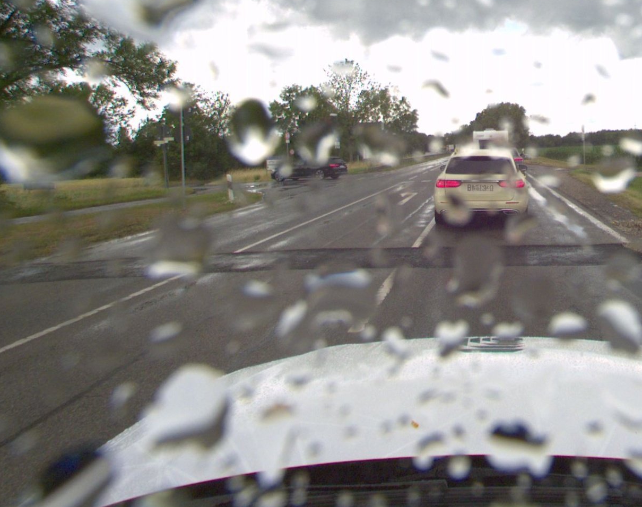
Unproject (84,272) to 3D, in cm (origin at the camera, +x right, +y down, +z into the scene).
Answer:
(-302, 15, 848)

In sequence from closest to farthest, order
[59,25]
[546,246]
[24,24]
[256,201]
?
[546,246]
[256,201]
[59,25]
[24,24]

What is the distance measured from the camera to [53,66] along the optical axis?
21122 millimetres

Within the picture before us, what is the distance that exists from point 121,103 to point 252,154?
1547 cm

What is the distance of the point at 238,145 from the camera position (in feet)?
222

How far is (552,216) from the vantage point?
1005 cm

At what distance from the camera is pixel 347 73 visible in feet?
183

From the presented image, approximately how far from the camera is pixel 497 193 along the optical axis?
8710mm

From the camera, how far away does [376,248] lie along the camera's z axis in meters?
8.13

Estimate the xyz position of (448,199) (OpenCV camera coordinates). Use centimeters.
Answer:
(227, -89, 903)

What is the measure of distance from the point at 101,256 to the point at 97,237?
332cm

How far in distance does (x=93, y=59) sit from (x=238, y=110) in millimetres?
47379

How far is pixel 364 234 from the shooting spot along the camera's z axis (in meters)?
9.51

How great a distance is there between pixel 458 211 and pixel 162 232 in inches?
262

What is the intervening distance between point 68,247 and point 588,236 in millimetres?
9282

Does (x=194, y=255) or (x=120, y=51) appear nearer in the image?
(x=194, y=255)

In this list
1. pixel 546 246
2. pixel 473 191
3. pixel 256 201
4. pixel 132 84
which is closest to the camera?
pixel 546 246

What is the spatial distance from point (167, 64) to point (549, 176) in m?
18.3

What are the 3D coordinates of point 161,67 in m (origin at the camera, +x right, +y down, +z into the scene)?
(-6.03, -7.26, 21.93)

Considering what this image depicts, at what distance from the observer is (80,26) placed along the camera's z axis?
21.6 metres

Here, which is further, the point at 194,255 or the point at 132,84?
the point at 132,84

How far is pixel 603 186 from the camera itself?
16.4 m

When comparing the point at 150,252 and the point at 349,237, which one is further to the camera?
the point at 150,252
